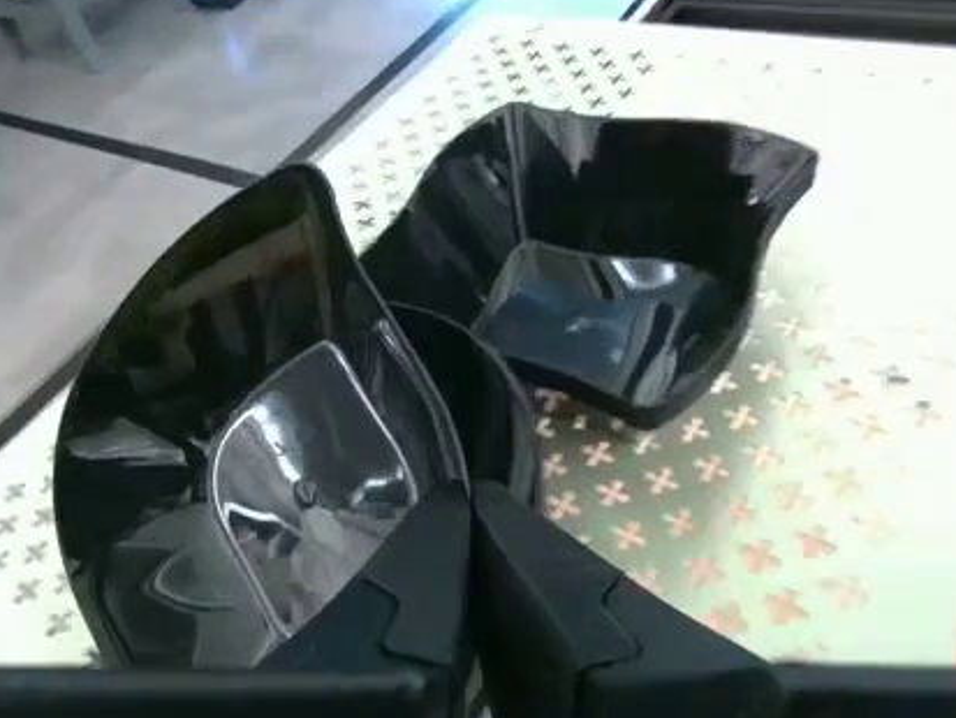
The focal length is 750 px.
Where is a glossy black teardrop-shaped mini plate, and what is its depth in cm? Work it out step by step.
Pixel: (577, 235)
Opposite edges: (437, 160), (751, 302)
Span in pixels = sqrt((751 - 437)^2 + (302 - 160)^2) = 345 px
Real span ≈ 8.6 cm
Distance from the camera = focal length * real span / span in pixels = 750 * 8.6 / 345 = 18.7 cm
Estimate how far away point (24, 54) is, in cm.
336.0
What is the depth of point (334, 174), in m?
0.281
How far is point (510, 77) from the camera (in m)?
0.297
